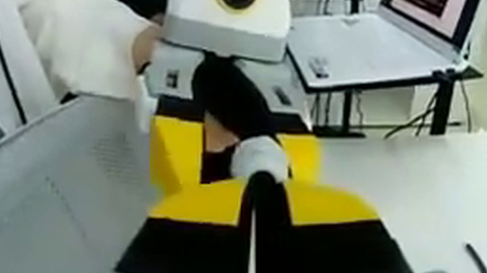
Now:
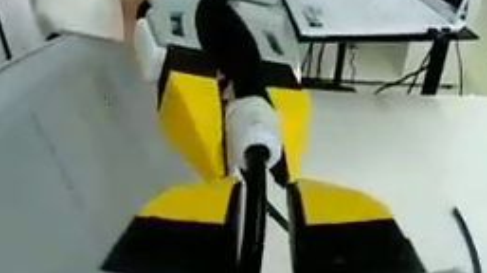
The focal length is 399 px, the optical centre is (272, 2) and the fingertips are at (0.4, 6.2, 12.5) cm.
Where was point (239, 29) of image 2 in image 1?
[247, 86]
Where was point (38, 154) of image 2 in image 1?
[59, 212]
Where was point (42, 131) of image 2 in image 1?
[59, 190]
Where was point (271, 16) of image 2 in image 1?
[278, 72]
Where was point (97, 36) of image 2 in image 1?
[111, 97]
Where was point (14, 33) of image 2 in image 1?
[28, 96]
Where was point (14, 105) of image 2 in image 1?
[34, 165]
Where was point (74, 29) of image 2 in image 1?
[89, 90]
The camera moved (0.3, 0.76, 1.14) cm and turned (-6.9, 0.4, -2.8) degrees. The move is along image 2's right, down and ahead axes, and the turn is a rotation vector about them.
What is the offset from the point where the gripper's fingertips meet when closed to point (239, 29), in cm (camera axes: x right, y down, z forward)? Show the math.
Match in image 1: (247, 86)
Lens distortion: too large to triangulate
Depth by eye ≈ 21.6 cm
Right of the camera = (x − centre x) × depth ÷ focal length = (239 − 272) × 21.6 ÷ 399 = -1.8 cm
Down from the camera = (y − centre y) × depth ÷ focal length = (29 − 2) × 21.6 ÷ 399 = 1.5 cm
Offset = (right, down, depth) − fingertips = (-1.8, 1.5, 21.6) − (0.4, 6.2, 12.5) = (-2.2, -4.7, 9.1) cm
Between the fingers? no
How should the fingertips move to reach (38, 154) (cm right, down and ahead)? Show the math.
Match in image 1: (59, 212)
Lens distortion: too large to triangulate
Depth by eye ≈ 21.6 cm
Right of the camera ≈ -15.3 cm
Down from the camera ≈ 10.0 cm
Offset = (right, down, depth) − fingertips = (-15.3, 10.0, 21.6) − (0.4, 6.2, 12.5) = (-15.7, 3.8, 9.1) cm
Between the fingers? no
